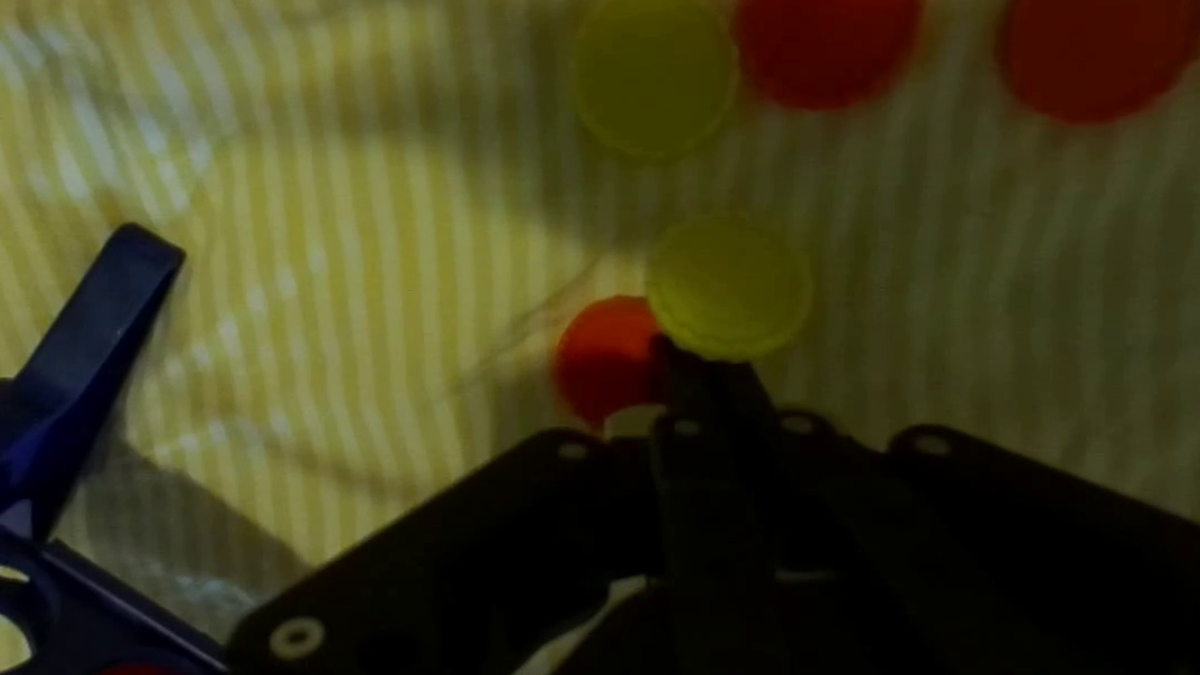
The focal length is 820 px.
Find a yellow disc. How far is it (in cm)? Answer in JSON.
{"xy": [655, 55], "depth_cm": 15.3}
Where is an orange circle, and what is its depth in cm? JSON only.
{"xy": [1108, 16], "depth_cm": 14.1}
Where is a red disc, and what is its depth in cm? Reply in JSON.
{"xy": [606, 343], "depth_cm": 17.0}
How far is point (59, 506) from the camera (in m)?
0.213
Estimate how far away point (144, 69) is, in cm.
16.5
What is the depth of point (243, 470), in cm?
19.6
